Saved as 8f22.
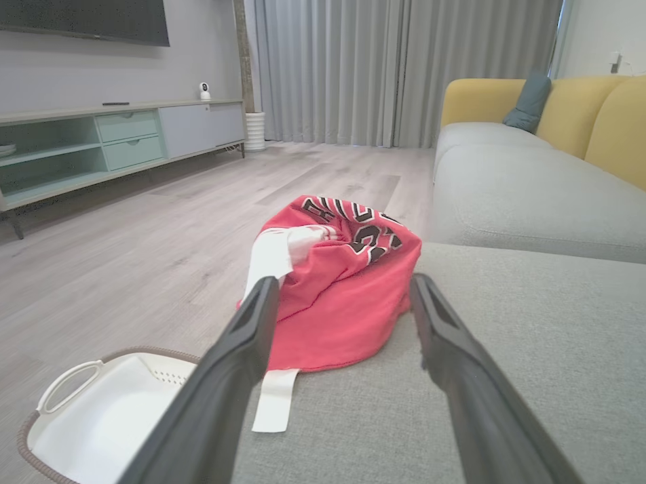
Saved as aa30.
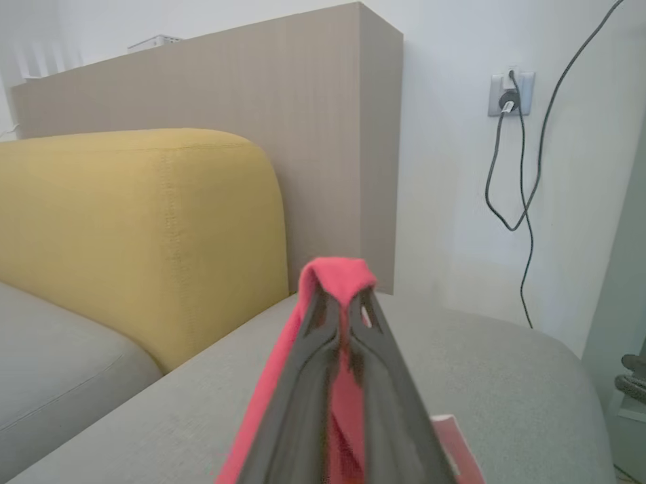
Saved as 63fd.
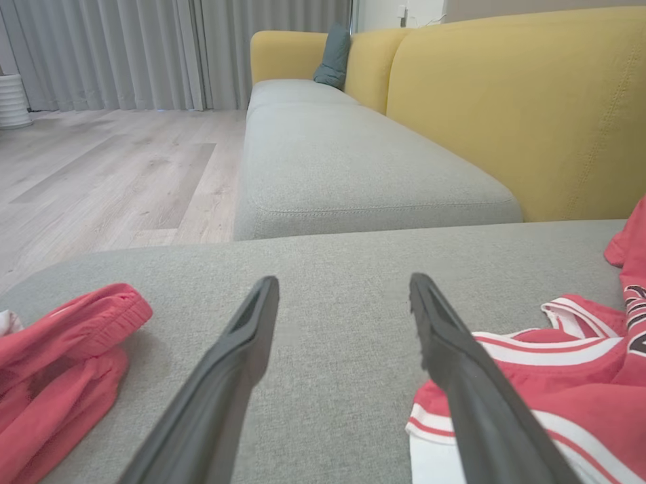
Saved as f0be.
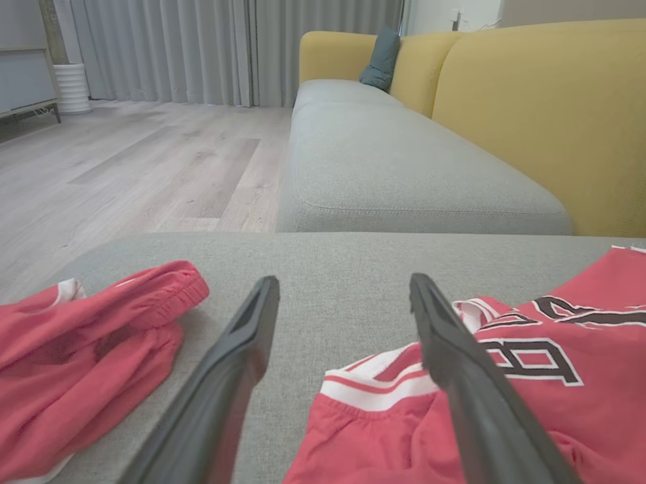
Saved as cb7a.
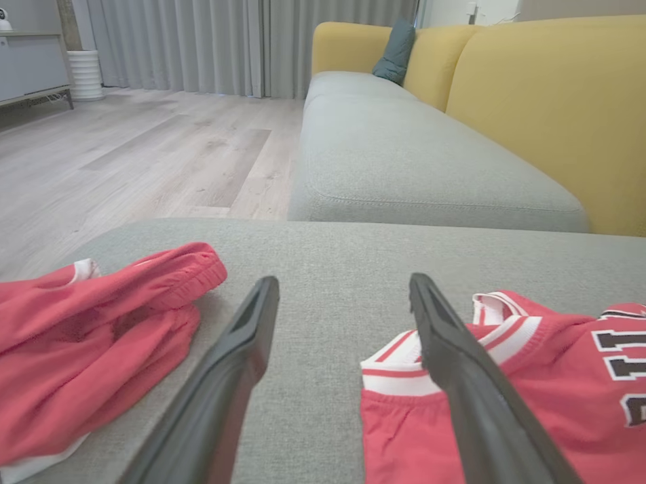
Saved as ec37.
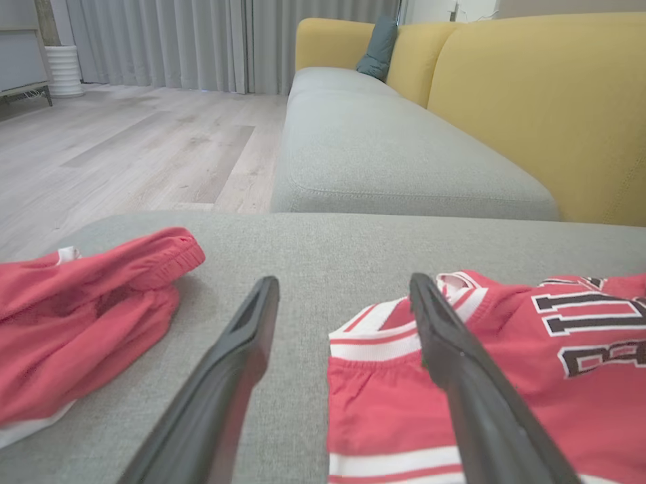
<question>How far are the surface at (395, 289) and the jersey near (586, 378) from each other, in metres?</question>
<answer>About 0.14 m.</answer>
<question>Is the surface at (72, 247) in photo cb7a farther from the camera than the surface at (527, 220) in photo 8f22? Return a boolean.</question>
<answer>True</answer>
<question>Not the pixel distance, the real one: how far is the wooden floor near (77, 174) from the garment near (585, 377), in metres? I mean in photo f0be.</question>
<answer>About 1.96 m.</answer>
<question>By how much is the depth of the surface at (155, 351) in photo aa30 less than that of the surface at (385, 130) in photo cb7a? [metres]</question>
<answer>0.20 m.</answer>
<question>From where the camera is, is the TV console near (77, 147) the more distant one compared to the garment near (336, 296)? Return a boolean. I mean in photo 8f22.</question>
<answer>True</answer>
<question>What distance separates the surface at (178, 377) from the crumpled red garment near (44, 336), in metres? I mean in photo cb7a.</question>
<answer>About 0.07 m.</answer>
